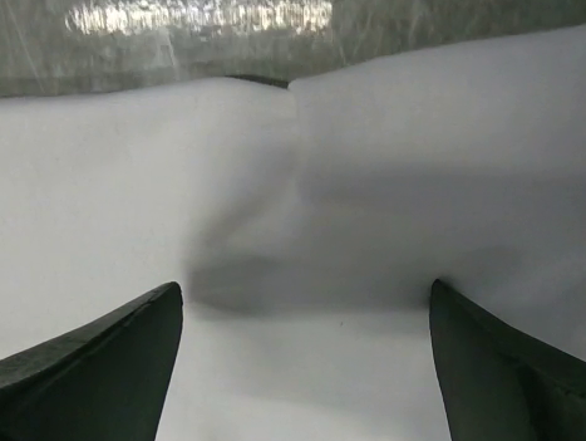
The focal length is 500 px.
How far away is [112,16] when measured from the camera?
0.143m

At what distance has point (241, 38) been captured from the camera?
136mm

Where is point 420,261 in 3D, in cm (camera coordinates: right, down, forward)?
(3.9, 1.3, 14.7)

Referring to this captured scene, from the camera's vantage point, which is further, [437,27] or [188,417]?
[188,417]

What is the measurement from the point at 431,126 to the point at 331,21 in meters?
0.038

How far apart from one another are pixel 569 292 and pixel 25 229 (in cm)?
18.0

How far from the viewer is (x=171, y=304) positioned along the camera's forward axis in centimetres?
14.0

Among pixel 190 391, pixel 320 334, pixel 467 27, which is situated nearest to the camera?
pixel 467 27

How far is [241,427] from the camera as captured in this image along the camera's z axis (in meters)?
0.188

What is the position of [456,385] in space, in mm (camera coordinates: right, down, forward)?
(39, 39, 115)

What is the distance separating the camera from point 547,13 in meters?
0.117

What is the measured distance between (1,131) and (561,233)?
0.576ft

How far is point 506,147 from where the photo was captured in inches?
5.07

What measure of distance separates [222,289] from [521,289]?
0.312 feet

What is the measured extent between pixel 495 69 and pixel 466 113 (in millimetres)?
13

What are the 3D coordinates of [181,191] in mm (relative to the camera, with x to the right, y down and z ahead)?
(-35, -9, 158)

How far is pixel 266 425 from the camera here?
18.5 cm

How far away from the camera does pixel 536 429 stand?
0.233ft

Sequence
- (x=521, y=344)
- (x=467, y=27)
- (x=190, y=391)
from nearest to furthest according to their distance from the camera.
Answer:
(x=521, y=344)
(x=467, y=27)
(x=190, y=391)

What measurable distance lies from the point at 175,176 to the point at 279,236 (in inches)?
1.47

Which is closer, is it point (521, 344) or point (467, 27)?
point (521, 344)

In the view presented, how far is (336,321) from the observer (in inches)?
6.37

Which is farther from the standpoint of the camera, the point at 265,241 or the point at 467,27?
the point at 265,241
